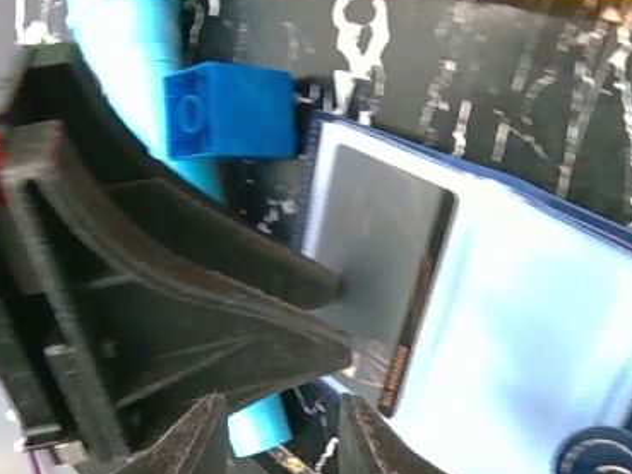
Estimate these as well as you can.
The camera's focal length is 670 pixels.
If a reach ended at the blue toy brick at pixel [228, 110] instead of the cyan toy microphone, which way must the arm go to fix it, left or right?
Answer:
left
Would a left-to-right scan of this photo reach the cyan toy microphone before the blue toy brick at pixel [228, 110]?
Answer:
yes
When handing tools across in bottom-to-top image order, which of the blue toy brick at pixel [228, 110] or the cyan toy microphone passes over first?
Answer:
the blue toy brick
